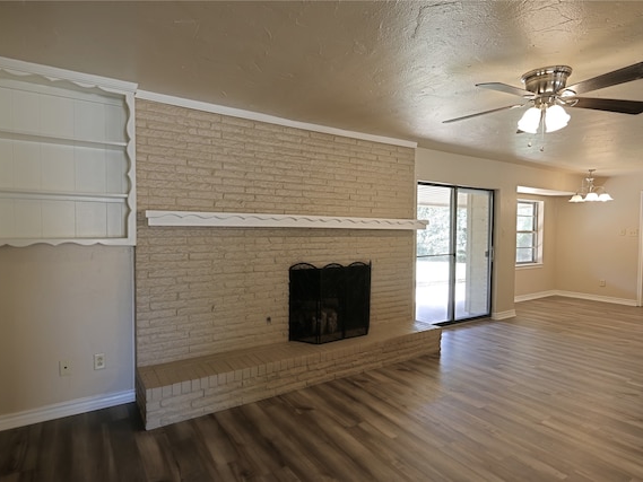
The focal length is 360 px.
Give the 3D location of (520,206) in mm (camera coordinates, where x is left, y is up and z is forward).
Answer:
(-4054, 718, 7449)

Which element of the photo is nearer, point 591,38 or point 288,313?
point 591,38

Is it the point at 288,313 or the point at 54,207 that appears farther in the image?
the point at 288,313

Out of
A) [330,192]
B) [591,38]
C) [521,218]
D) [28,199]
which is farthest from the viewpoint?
[521,218]

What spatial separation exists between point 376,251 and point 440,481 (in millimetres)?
2559

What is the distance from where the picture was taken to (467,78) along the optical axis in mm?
2495

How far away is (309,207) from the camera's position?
3.72 metres

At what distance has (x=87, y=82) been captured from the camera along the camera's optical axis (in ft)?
7.98

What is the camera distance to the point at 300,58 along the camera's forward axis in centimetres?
219

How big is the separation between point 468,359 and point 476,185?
2.61m

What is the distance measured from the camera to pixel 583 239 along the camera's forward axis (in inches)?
293

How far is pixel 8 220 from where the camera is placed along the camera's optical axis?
234 cm

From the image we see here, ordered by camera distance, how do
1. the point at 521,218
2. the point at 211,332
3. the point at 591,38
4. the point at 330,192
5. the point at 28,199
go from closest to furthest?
the point at 591,38
the point at 28,199
the point at 211,332
the point at 330,192
the point at 521,218

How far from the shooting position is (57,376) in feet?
8.32

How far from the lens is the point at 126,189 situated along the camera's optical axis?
2729 millimetres

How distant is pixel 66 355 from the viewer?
2.56 meters

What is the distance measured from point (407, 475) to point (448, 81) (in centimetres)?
256

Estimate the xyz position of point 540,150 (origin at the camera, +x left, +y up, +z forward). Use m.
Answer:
(-2.88, 1.19, 4.81)

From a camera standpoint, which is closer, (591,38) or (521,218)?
(591,38)

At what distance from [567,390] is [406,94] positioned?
292cm

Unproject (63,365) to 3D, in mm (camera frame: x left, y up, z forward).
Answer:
(1905, -917, 2558)

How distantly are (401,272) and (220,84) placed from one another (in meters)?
3.01

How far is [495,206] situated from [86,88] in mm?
5467
